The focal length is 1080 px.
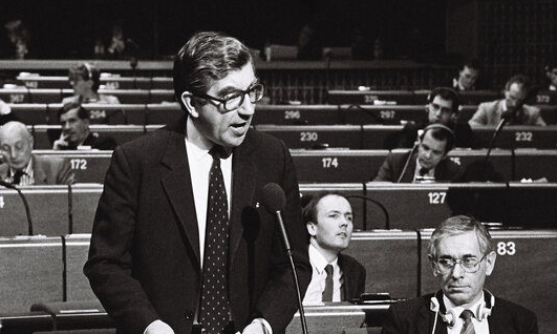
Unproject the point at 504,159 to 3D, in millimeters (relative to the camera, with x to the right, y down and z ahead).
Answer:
(1429, -50, 6834)

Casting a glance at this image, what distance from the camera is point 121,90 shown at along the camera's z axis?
11.3 metres

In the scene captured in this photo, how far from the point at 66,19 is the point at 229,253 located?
1447cm

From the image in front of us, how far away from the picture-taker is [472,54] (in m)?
13.3

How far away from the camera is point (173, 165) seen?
91.7 inches

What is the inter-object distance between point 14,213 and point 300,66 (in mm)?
8071

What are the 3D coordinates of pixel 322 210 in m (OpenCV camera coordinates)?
(0.17, 0.17, 4.22)

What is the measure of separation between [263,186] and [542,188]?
3.63 metres

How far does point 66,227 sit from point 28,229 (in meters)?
0.20

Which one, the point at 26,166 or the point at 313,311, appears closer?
the point at 313,311

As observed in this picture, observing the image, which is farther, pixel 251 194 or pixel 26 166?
pixel 26 166

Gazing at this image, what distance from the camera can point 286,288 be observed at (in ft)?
7.74

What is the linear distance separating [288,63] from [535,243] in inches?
361

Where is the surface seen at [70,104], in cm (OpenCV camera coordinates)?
(-143, -43, 754)

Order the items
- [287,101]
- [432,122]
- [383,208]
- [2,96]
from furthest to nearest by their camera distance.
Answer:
[287,101] → [2,96] → [432,122] → [383,208]

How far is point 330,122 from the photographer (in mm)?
10013

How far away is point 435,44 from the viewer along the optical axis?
1543 centimetres

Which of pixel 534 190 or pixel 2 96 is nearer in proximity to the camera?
pixel 534 190

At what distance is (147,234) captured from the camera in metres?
2.31

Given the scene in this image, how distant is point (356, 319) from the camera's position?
342 cm

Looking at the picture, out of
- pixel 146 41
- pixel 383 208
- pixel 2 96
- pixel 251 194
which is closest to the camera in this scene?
pixel 251 194

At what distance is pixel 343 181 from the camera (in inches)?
274

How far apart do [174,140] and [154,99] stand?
8.81 meters
